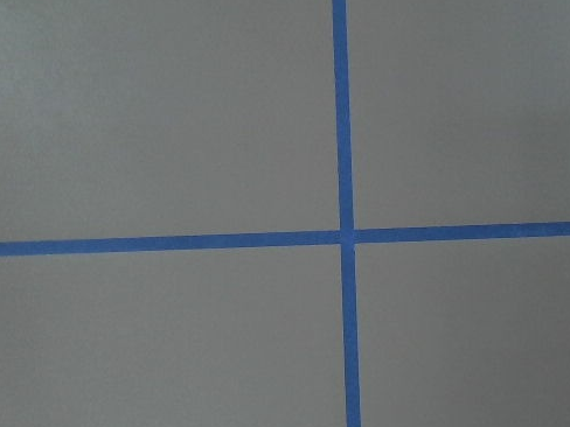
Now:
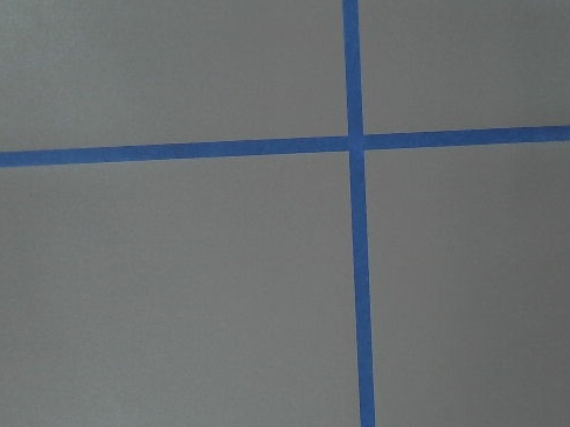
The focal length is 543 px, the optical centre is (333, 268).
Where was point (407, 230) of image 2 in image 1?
[394, 317]
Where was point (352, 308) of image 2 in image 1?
[342, 391]
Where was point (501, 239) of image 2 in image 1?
[483, 327]
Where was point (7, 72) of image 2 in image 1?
[27, 169]
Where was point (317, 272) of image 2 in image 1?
[309, 356]
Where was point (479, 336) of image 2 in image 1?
[464, 419]
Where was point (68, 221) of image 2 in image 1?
[76, 306]
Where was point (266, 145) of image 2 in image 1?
[264, 238]
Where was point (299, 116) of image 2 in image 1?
[295, 212]
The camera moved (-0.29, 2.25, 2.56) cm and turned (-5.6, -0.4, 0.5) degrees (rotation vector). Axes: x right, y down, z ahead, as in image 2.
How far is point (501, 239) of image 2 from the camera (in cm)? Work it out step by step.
Same point in image 1: (483, 327)
Lens distortion: small
With the camera's turn undone = (483, 327) rotated by (5.6, 0.4, -0.5) degrees = (487, 272)
Shift in y = 272 - 239 = 33 px
Pixels from centre = 272 - 268 = 4 px
Depth = (focal length * move down - pixels from centre * move ahead) / shift = (543 * 2.25 - 4 * 2.56) / 33 = (1221.75 - 10.24) / 33 = 1211.51 / 33 = 36.7 cm
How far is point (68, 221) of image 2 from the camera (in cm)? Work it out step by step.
Same point in image 1: (76, 306)
Lens distortion: small
With the camera's turn undone = (76, 306) rotated by (5.6, 0.4, -0.5) degrees = (81, 255)
Shift in y = 255 - 221 = 34 px
Pixels from centre = 255 - 268 = -13 px
Depth = (focal length * move down - pixels from centre * move ahead) / shift = (543 * 2.25 - (-13) * 2.56) / 34 = (1221.75 - (-33.28)) / 34 = 1255.03 / 34 = 36.9 cm
